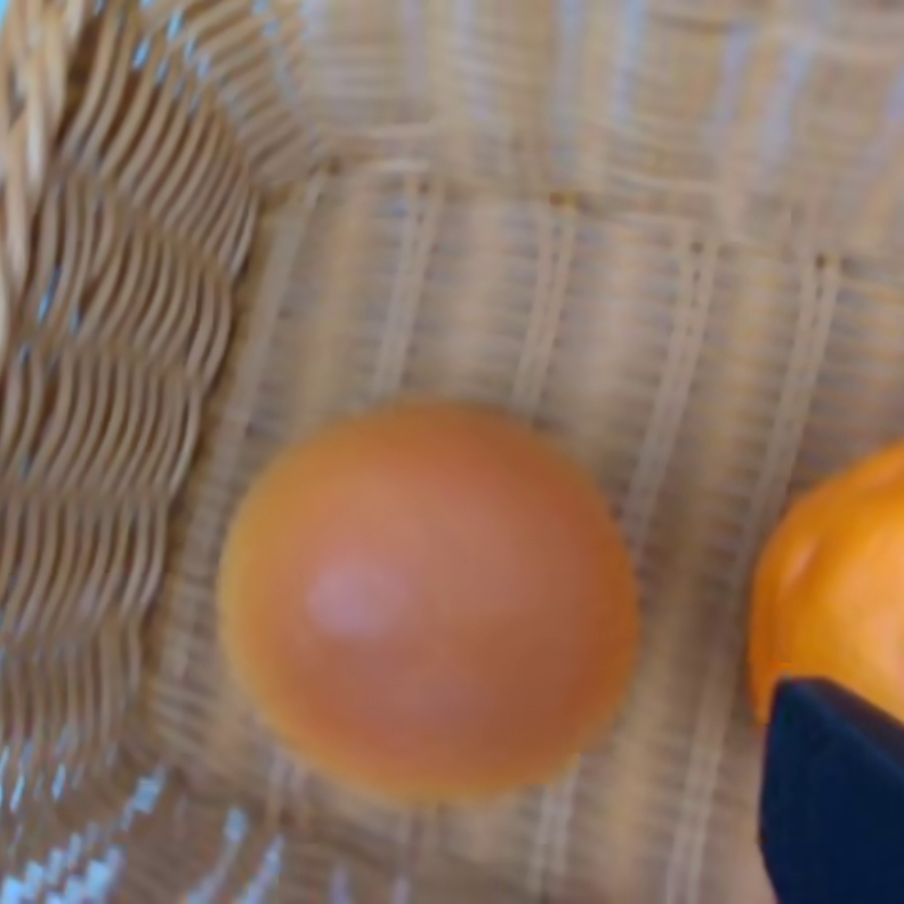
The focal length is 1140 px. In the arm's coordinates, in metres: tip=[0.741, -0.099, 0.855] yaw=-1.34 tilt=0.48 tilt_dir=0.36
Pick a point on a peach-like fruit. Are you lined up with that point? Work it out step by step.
Peach-like fruit: pixel (428, 601)
Where the gripper would land: (341, 674)
Gap right in the image ≈ 0.013 m
Gap up in the image ≈ 0.011 m
Image right, in the arm's axes = (cos(yaw), sin(yaw)) = (cos(-1.34), sin(-1.34)) = (0.229, -0.973)
Image up, in the arm's axes = (-sin(yaw), cos(yaw)) = (0.973, 0.229)
Move = gap right · image right + gap up · image up = 0.013 · (0.229, -0.973) + 0.011 · (0.973, 0.229) = (0.014, -0.010) m
Target = tip + move = (0.741, -0.099) + (0.014, -0.010) = (0.755, -0.109) m
Distance to move = √(0.014² + (-0.010)²) = 0.017 m
Lined up (within 0.02 m)? 0.017 < 0.02, so yes
